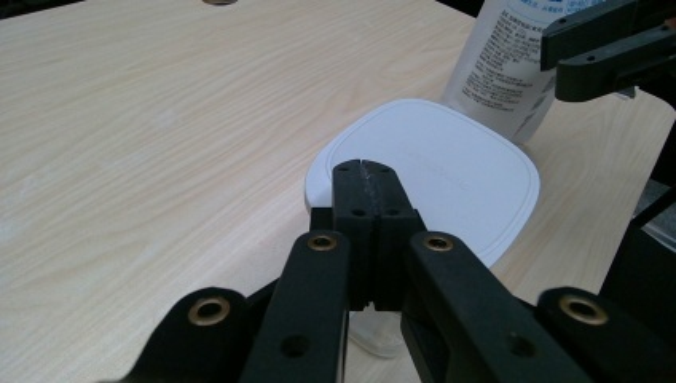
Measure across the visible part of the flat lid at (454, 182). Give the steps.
True size ≈ 7.5 cm
Endpoints: (330, 142), (534, 208)
Apparent size = √((534 - 330)² + (208 - 142)²) = 214 px
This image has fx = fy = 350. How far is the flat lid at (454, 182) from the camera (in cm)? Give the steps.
Depth = focal length · true size / apparent size = 350 · 7.5 / 214 = 12.3 cm
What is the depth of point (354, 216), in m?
0.09
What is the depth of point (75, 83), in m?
0.32
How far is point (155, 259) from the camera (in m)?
0.22
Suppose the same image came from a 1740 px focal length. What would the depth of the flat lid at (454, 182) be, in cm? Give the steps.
Depth = focal length · true size / apparent size = 1740 · 7.5 / 214 = 61.0 cm
